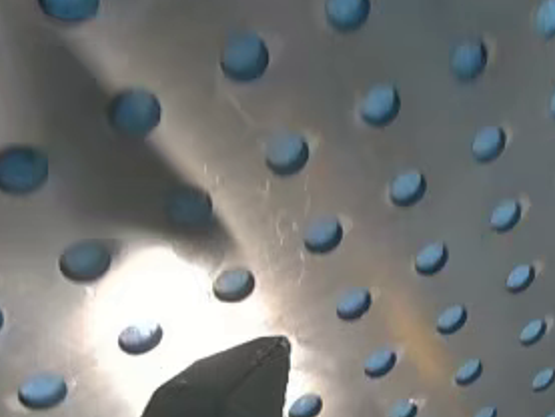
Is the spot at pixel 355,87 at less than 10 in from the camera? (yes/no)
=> Yes
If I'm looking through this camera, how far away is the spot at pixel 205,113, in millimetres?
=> 121 mm
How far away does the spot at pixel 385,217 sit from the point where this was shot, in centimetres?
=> 13.9 cm
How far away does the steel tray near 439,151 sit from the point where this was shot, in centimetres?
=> 13.7 cm
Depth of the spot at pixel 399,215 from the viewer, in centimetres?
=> 14.0 cm
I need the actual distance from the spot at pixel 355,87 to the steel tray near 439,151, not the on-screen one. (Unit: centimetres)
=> 2.1 cm
